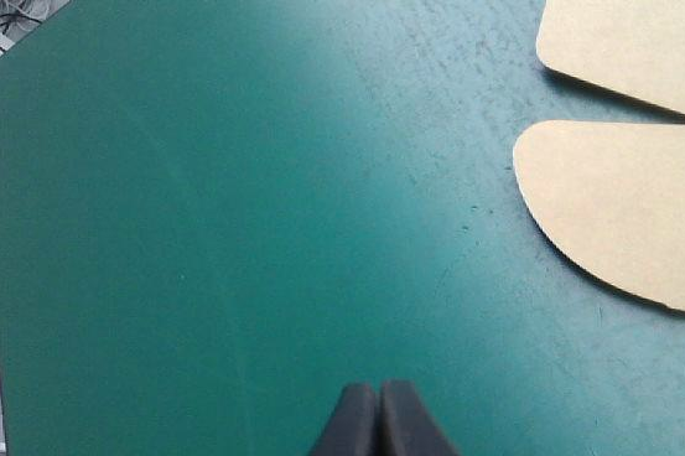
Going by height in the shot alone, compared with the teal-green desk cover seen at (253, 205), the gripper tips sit lower.
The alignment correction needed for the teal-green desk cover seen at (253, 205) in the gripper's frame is 8.1 centimetres left and 4.0 centimetres down.
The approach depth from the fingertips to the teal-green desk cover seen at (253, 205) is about 31.9 centimetres.
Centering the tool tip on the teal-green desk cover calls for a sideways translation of 8.1 centimetres left.
